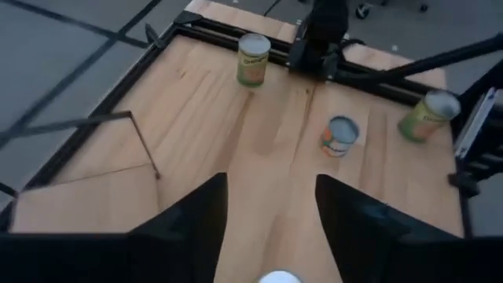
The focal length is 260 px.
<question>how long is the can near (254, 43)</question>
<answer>0.113 m.</answer>
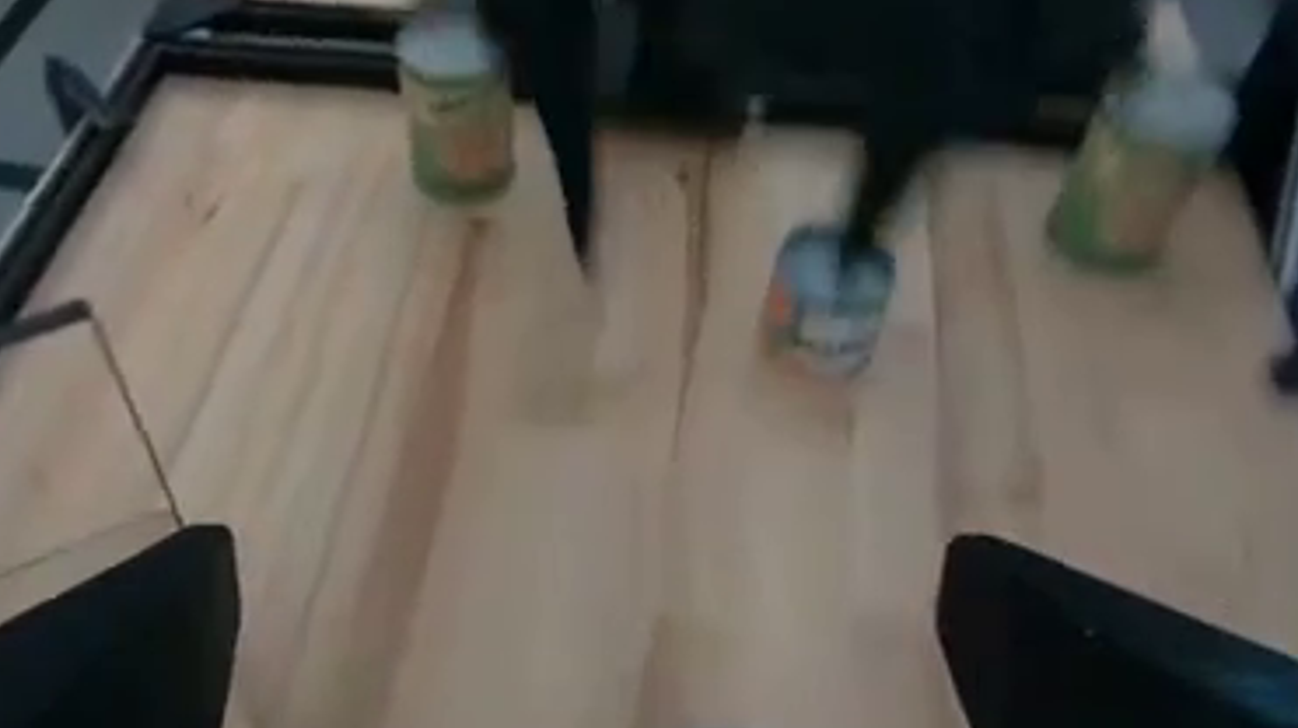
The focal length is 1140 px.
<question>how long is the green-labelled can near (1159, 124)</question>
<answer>0.115 m.</answer>
